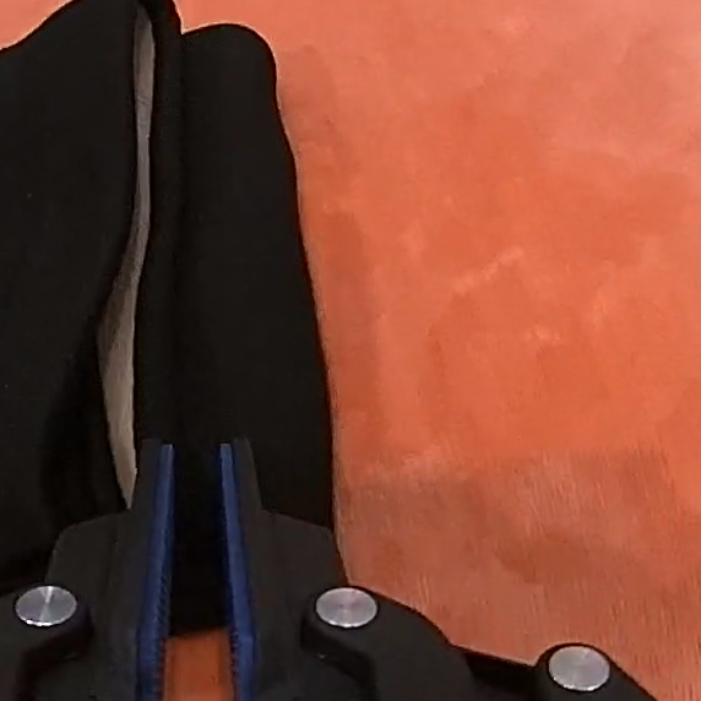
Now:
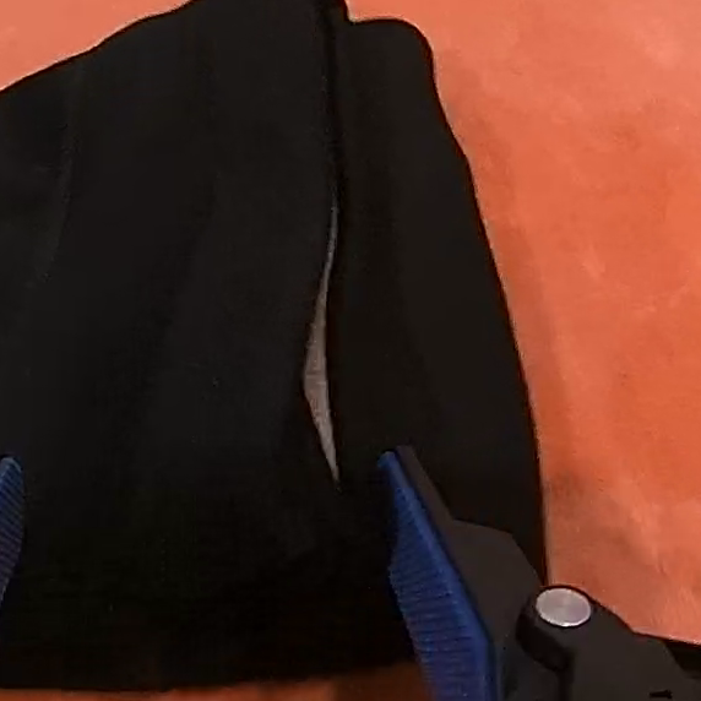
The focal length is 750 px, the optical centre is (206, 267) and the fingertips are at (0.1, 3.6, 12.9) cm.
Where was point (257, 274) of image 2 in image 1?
[57, 293]
